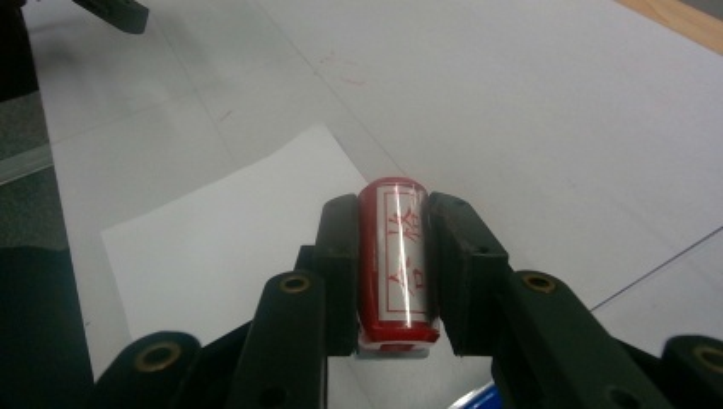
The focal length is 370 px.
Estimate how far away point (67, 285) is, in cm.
27.4
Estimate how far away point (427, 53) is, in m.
0.317
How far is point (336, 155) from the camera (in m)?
0.248
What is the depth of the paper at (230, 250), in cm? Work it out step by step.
Actual size: about 14.9 cm
Opposite edges: (123, 303), (363, 185)
Size in the image = sqrt((363 - 123)^2 + (303 - 185)^2) = 267 px
Distance from the camera = focal length * actual size / size in the image = 370 * 14.9 / 267 = 20.6 cm
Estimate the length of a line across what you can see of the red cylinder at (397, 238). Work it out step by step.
Actual size: about 4.7 cm
Opposite edges: (397, 177), (399, 351)
Size in the image = sqrt((399 - 397)^2 + (351 - 177)^2) = 174 px
